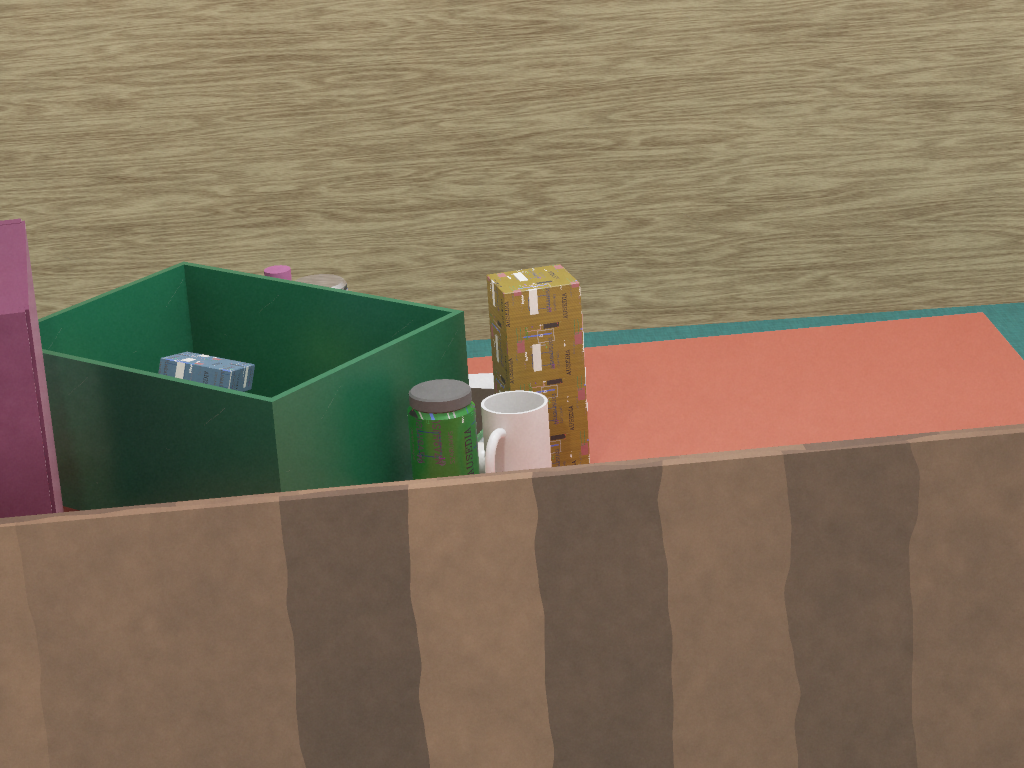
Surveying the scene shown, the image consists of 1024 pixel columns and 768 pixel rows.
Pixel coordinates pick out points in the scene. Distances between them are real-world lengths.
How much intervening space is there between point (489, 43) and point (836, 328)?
2189mm

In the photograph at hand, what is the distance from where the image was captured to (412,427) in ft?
8.360

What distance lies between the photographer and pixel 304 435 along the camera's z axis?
2477 mm

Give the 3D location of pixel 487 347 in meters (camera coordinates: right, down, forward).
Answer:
(-0.051, -0.075, 5.270)

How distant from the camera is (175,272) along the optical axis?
9.395 feet

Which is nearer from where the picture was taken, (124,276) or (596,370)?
(596,370)

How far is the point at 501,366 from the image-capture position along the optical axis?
103.87 inches

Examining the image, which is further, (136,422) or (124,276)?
(124,276)

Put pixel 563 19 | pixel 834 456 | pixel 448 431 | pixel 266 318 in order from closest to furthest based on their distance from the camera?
1. pixel 834 456
2. pixel 448 431
3. pixel 266 318
4. pixel 563 19

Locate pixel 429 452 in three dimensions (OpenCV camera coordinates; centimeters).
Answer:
(-8.2, 6.8, 254.3)

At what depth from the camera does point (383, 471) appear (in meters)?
2.586

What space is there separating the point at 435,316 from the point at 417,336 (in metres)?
0.076

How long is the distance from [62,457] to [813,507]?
855mm

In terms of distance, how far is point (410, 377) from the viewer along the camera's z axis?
259.8 cm

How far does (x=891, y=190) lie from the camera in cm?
523.5

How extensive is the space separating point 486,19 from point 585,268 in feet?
1.834

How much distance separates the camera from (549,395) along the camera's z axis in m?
2.629
